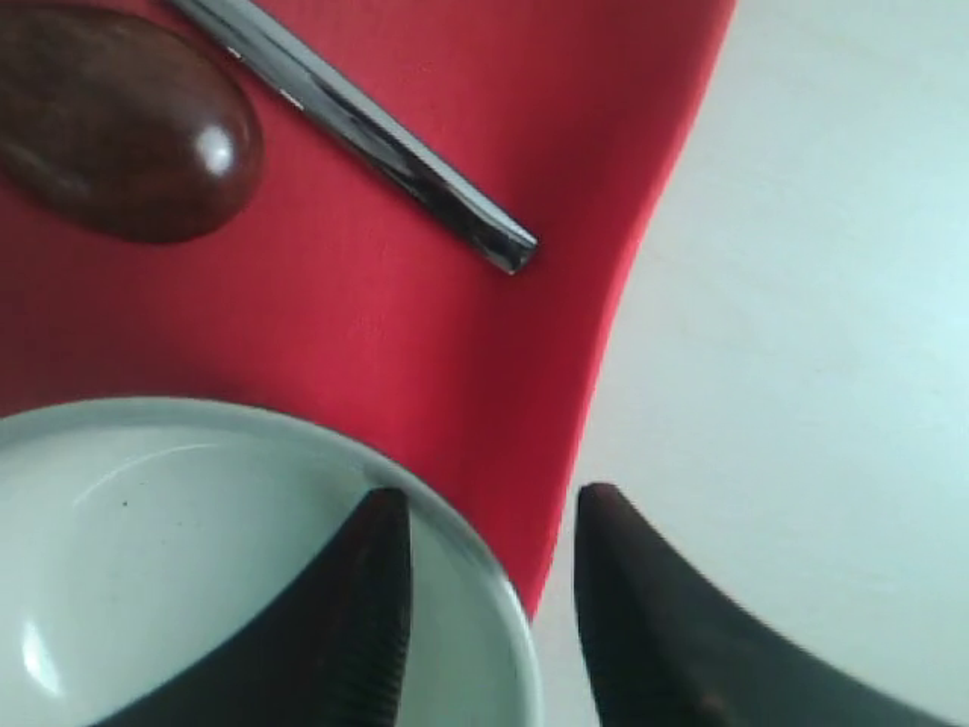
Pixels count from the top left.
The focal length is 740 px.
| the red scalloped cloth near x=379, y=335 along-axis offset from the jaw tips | 5 centimetres |
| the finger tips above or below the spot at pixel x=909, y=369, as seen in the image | below |
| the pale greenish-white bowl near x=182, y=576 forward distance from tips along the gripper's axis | 4 centimetres |
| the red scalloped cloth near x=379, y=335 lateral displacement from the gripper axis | 2 centimetres left |
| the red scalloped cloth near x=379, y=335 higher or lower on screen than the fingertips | higher |
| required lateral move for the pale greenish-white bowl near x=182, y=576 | left |
